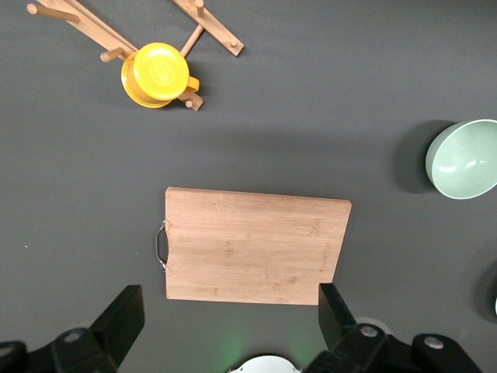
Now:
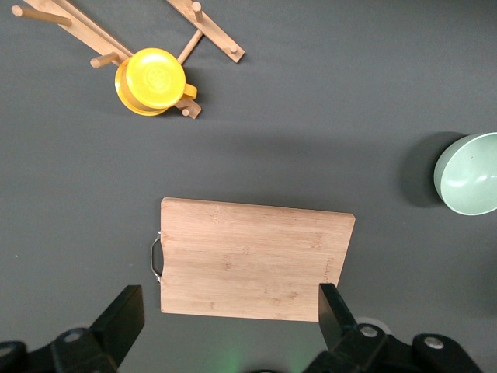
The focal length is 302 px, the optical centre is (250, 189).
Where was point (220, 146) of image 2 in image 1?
[221, 137]
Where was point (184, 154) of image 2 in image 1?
[187, 145]
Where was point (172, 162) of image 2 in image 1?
[175, 152]
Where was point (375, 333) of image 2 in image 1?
on the gripper
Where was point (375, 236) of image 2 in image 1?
[370, 221]
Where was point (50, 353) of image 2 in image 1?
on the gripper
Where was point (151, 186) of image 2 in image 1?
[155, 177]
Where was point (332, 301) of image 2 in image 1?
on the gripper
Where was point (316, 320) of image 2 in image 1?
[315, 303]
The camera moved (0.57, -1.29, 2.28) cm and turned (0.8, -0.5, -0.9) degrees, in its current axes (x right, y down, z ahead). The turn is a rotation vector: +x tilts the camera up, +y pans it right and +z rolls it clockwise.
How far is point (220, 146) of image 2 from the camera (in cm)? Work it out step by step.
Same point in image 1: (221, 137)
Lens distortion: small
With the camera's turn undone = (221, 137) rotated by (-0.8, 0.5, 0.9) degrees = (225, 141)
Shift in x = 225 - 220 = 5 px, too small to triangulate
Depth by eye ≈ 47.9 cm
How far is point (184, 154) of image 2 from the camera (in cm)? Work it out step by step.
Same point in image 1: (187, 145)
Lens distortion: small
With the camera's turn undone = (187, 145) rotated by (-0.8, 0.5, 0.9) degrees = (191, 148)
Shift in x = 191 - 184 = 7 px, too small to triangulate
Depth by eye ≈ 48.1 cm
